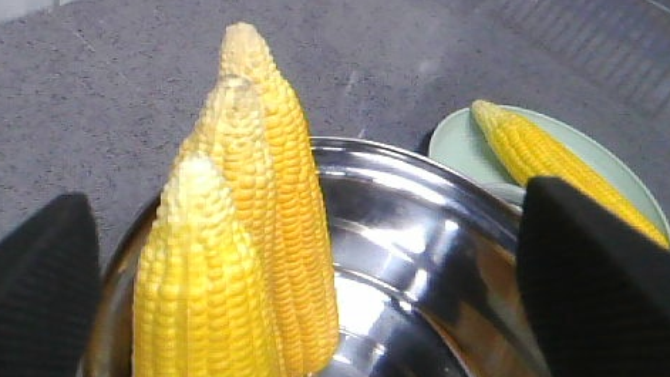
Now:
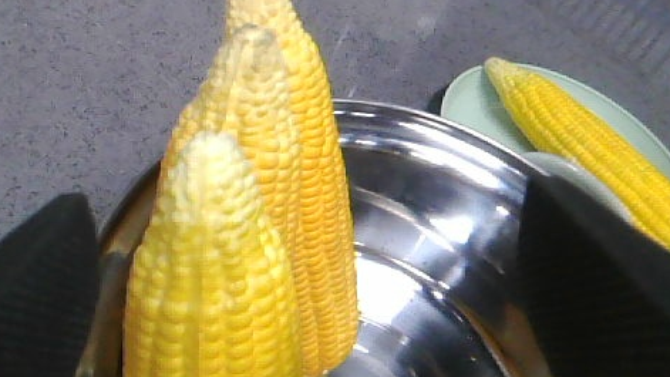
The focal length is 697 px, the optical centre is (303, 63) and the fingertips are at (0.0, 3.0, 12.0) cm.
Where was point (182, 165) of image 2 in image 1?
[174, 180]
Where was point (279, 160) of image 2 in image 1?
[256, 181]
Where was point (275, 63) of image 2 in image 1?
[251, 104]
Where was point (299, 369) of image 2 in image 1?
[267, 346]
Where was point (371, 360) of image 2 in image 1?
[352, 369]
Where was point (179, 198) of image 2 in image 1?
[172, 205]
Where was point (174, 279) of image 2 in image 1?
[168, 267]
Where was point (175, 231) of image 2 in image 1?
[169, 230]
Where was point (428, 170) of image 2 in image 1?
[400, 198]
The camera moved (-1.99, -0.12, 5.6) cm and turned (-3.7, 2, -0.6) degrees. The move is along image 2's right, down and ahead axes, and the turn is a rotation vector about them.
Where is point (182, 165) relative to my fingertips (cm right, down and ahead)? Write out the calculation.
Match in image 1: (174, 180)
Lens distortion: small
Without the rotation = (174, 180) rotated by (3.7, -2, 0.6) degrees = (149, 133)
Shift in x = 149 - 182 = -33 px
Pixels from centre = 149 - 303 = -154 px
Depth = (focal length * move right - pixels from centre * move ahead) / shift = (697 * (-1.99) - (-154) * 5.6) / (-33) = (-1387.03 - (-862.4)) / (-33) = -524.63 / (-33) = 15.9 cm
Right of the camera = (x - centre x) * depth / focal length = (182 - 303) * 15.9 / 697 = -2.8 cm
Down from the camera = (y - centre y) * depth / focal length = (165 - 63) * 15.9 / 697 = 2.3 cm
Offset = (right, down, depth) - fingertips = (-2.8, 2.3, 15.9) - (0.0, 3.0, 12.0) = (-2.8, -0.7, 3.9) cm
Between the fingers? no
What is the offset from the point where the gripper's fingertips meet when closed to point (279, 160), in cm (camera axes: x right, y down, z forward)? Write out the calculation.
Match in image 1: (256, 181)
Lens distortion: small
Without the rotation = (256, 181) rotated by (3.7, -2, 0.6) degrees = (231, 135)
Shift in x = 231 - 279 = -48 px
Pixels from centre = 231 - 303 = -72 px
Depth = (focal length * move right - pixels from centre * move ahead) / shift = (697 * (-1.99) - (-72) * 5.6) / (-48) = (-1387.03 - (-403.2)) / (-48) = -983.83 / (-48) = 20.5 cm
Right of the camera = (x - centre x) * depth / focal length = (279 - 303) * 20.5 / 697 = -0.7 cm
Down from the camera = (y - centre y) * depth / focal length = (160 - 63) * 20.5 / 697 = 2.9 cm
Offset = (right, down, depth) - fingertips = (-0.7, 2.9, 20.5) - (0.0, 3.0, 12.0) = (-0.7, -0.1, 8.5) cm
Between the fingers? no
